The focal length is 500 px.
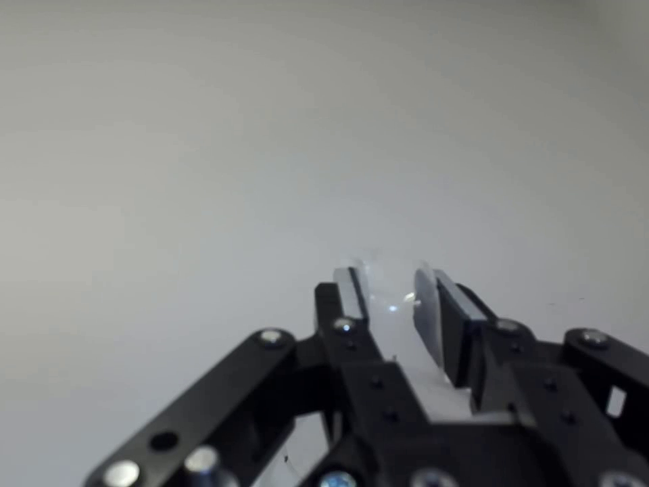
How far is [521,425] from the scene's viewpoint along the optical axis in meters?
0.091

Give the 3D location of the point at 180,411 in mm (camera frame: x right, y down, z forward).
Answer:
(-28, 32, 94)

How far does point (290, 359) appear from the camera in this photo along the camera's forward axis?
114 mm

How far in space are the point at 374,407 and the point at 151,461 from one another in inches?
1.56

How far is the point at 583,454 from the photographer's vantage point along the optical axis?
0.078 metres

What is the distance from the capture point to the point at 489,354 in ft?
0.367

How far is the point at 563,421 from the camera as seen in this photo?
88mm

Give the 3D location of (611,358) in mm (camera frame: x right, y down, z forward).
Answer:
(64, 25, 114)

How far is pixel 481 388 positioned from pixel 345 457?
0.043 metres

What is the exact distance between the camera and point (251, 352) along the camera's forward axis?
0.371 ft

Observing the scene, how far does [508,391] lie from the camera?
0.320 ft

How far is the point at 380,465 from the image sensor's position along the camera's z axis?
0.076 metres

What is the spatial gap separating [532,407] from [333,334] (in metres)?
0.047

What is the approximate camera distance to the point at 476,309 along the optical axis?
0.137 m

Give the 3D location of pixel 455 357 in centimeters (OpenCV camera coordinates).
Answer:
(3.4, 3.0, 13.4)

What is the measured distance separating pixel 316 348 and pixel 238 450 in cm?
3.4

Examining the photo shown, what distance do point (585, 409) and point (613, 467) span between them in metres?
0.017
